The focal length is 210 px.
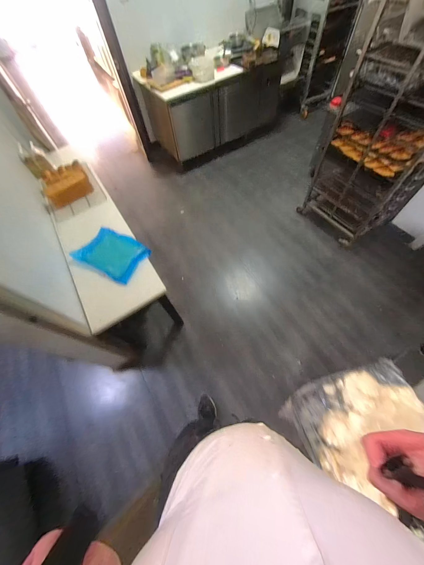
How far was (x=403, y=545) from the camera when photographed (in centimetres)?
18.0

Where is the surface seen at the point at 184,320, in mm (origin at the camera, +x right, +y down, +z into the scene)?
(-244, 334, 1847)

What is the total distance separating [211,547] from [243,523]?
3.7 centimetres

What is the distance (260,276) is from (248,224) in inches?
27.23

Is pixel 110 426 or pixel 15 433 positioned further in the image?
pixel 110 426

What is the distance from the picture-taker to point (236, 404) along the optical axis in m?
1.505

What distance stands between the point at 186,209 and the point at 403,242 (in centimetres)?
239.8

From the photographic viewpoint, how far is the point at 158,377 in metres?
1.652

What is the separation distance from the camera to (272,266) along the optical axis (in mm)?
2123

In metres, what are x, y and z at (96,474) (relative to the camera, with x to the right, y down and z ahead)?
(-0.711, 1.183, 1.289)

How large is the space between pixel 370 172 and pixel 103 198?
6.974ft

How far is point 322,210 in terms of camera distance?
6.942 feet

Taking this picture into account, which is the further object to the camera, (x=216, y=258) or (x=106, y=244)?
(x=216, y=258)

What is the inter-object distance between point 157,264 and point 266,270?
3.725ft

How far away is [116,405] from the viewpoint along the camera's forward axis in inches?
60.50

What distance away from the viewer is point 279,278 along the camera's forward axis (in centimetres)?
203.5

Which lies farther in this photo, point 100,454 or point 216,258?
point 216,258

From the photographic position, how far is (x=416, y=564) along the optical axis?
0.552ft

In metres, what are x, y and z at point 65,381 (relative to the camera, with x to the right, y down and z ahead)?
(-1.132, 0.760, 1.616)

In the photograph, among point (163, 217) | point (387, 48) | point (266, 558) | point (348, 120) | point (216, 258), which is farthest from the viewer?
point (163, 217)

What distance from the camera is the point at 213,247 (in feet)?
7.542

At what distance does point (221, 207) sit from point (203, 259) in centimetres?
92.4

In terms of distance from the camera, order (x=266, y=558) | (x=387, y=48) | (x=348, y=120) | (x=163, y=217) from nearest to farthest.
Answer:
1. (x=266, y=558)
2. (x=387, y=48)
3. (x=348, y=120)
4. (x=163, y=217)
